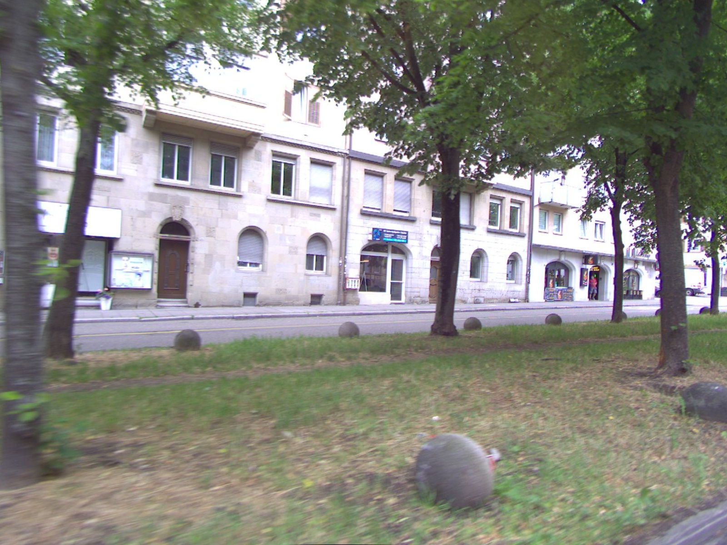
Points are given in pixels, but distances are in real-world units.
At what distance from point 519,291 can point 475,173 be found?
61.4ft

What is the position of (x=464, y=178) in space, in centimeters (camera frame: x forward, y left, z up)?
(1111, -245, 222)

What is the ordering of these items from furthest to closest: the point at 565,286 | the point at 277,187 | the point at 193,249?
the point at 565,286 → the point at 277,187 → the point at 193,249

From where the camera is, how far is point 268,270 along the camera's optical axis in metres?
18.8

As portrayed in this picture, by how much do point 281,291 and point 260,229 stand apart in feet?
8.91

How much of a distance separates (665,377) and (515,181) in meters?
23.4

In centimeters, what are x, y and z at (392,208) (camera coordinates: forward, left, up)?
(2277, -144, 310)

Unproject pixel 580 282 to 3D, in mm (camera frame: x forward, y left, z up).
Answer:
(31947, -15102, -660)

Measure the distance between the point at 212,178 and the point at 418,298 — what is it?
11675 millimetres

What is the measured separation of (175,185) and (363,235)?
869 centimetres

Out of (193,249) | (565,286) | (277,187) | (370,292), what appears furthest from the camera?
(565,286)

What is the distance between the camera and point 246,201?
18.2 metres

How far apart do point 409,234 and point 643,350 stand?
1544cm

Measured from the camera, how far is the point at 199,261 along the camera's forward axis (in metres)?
17.2

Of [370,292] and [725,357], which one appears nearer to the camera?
[725,357]

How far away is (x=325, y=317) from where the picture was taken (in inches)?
587

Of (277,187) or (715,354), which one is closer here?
(715,354)

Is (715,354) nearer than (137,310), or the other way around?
(715,354)

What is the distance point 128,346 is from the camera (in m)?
8.20

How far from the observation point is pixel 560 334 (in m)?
10.5

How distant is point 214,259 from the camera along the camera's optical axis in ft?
57.7

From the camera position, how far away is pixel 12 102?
2.19 meters

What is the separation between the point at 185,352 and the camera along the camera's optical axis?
7.30 meters
